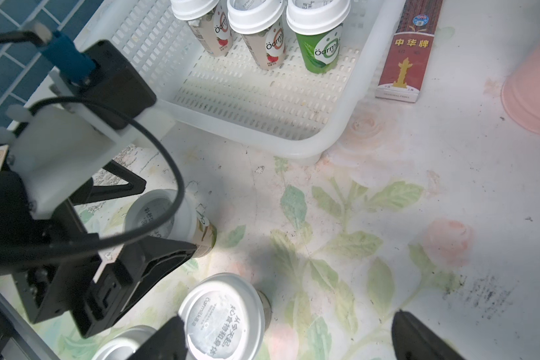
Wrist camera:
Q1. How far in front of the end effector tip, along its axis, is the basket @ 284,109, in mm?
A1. 263 millimetres in the pointing direction.

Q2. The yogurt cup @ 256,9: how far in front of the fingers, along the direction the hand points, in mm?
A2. Close to 259 millimetres.

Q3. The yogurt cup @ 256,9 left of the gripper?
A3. Yes.

